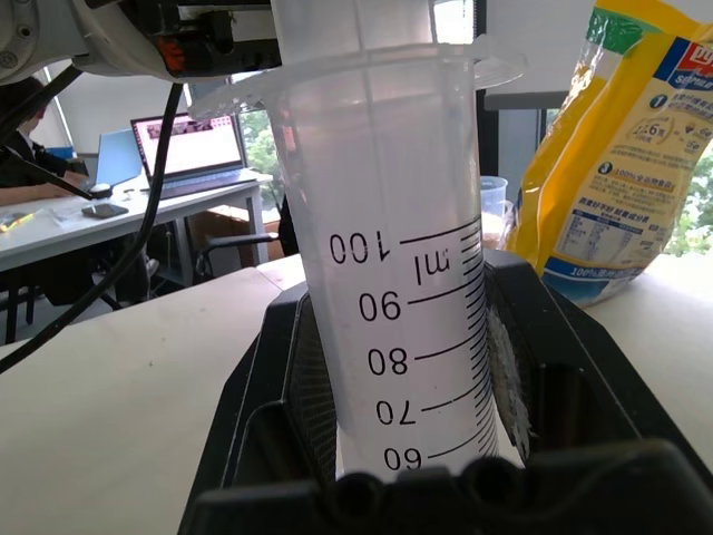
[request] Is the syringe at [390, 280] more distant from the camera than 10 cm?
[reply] No.
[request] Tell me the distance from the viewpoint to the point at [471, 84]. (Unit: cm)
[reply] 7.2 cm.
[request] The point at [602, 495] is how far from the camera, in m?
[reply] 0.052 m.
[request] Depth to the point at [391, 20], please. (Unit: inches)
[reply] 2.7 in.
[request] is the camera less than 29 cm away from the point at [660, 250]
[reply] No.
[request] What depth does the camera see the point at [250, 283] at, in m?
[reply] 0.523 m.
